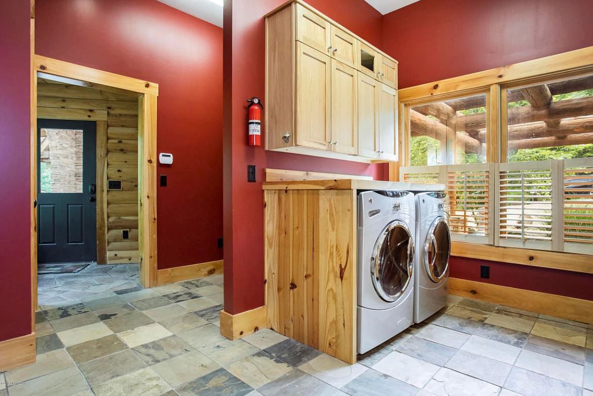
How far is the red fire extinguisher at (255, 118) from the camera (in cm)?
213.3
